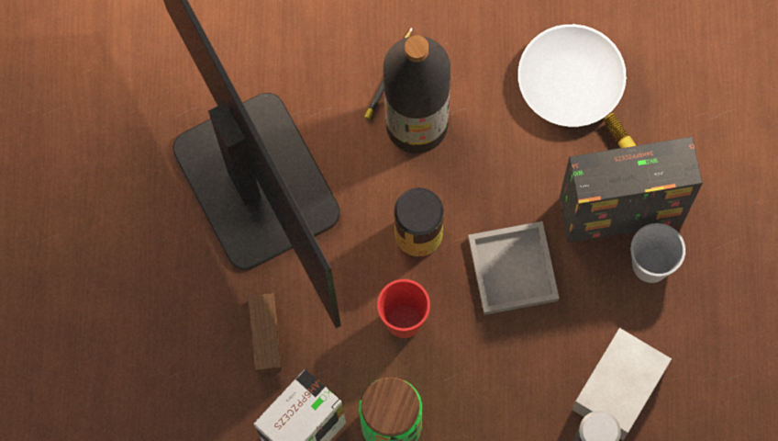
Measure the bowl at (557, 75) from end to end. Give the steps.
Physical span ~ 14.9 cm
Opposite edges: (518, 75), (625, 75)
Span in pixels = 625 - 518 = 107 px
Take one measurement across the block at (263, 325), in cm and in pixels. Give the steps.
Physical span ~ 10.6 cm
Opposite edges: (261, 295), (268, 372)
Span in pixels = sqrt((268 - 261)**2 + (372 - 295)**2) = 77 px
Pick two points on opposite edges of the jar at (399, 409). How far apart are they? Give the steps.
Physical span ~ 8.0 cm
Opposite edges: (359, 409), (421, 409)
Span in pixels = 421 - 359 = 62 px
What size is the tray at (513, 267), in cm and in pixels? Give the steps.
Physical span ~ 11.2 cm
Opposite edges: (505, 228), (521, 306)
Span in pixels = sqrt((521 - 505)**2 + (306 - 228)**2) = 80 px
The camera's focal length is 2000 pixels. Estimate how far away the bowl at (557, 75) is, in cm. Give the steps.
Depth = focal length * physical span / span in pixels = 2000 * 14.9 / 107 = 278.5 cm
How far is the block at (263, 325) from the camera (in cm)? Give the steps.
Depth = focal length * physical span / span in pixels = 2000 * 10.6 / 77 = 275.3 cm
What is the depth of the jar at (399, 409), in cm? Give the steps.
Depth = focal length * physical span / span in pixels = 2000 * 8.0 / 62 = 258.1 cm
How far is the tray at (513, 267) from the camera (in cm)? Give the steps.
Depth = focal length * physical span / span in pixels = 2000 * 11.2 / 80 = 280.0 cm
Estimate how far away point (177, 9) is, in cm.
257.5
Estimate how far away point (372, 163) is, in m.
2.81
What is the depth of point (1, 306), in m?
2.76
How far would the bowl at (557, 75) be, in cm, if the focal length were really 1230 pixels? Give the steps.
Depth = focal length * physical span / span in pixels = 1230 * 14.9 / 107 = 171.3 cm
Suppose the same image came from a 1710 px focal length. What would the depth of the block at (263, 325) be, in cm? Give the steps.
Depth = focal length * physical span / span in pixels = 1710 * 10.6 / 77 = 235.4 cm
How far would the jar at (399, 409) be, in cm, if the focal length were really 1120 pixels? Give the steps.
Depth = focal length * physical span / span in pixels = 1120 * 8.0 / 62 = 144.5 cm
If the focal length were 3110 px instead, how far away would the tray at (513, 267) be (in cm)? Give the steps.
Depth = focal length * physical span / span in pixels = 3110 * 11.2 / 80 = 435.4 cm
